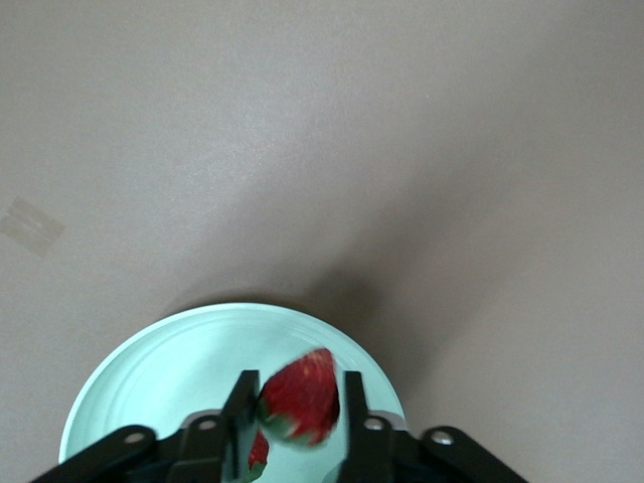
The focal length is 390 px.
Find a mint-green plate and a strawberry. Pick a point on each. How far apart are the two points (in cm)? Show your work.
Mint-green plate: at (160, 373), depth ≈ 23.2 cm
Strawberry: at (299, 395), depth ≈ 13.7 cm
Difference in the image plane ≈ 9.3 cm
Depth difference = 23.2 − 13.7 = 9.5 cm
Total distance = √(difference in the image plane² + depth difference²) = √(9.3² + 9.5²) = 13.3 cm
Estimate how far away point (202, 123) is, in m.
0.222
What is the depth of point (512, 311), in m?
0.257
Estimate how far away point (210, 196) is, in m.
0.228
